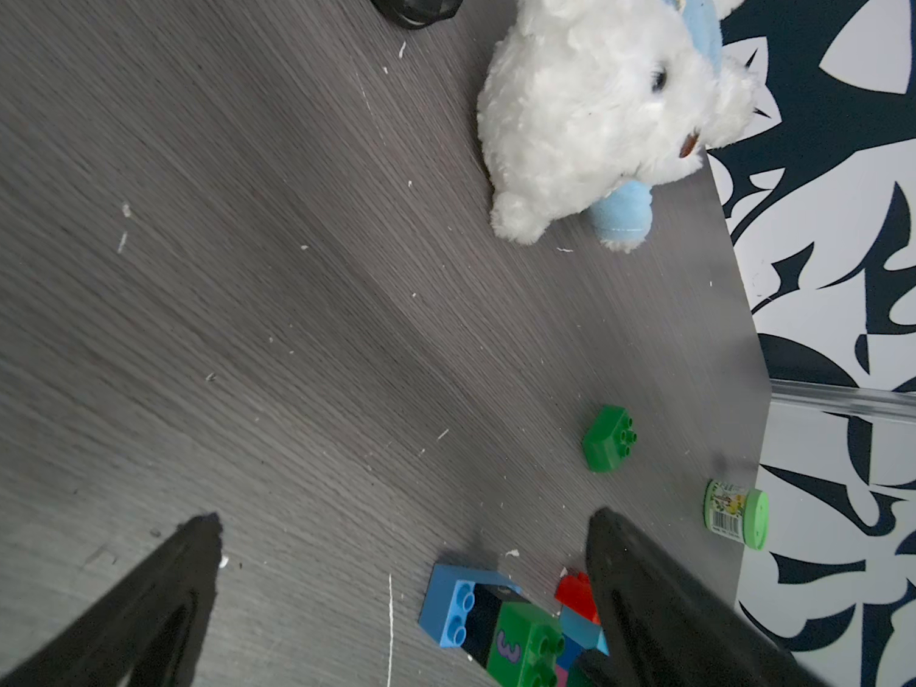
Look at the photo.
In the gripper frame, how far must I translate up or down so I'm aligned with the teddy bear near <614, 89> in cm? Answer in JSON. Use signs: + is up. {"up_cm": 8.7}
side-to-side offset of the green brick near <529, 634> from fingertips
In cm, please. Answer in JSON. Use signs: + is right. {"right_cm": 6.4}
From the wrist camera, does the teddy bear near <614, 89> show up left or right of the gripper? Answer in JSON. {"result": "right"}
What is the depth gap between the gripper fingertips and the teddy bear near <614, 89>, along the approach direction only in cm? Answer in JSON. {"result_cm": 14.7}
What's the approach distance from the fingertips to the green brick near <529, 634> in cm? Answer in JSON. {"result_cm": 5.0}
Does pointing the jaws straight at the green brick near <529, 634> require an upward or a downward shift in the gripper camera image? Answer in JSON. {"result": "down"}
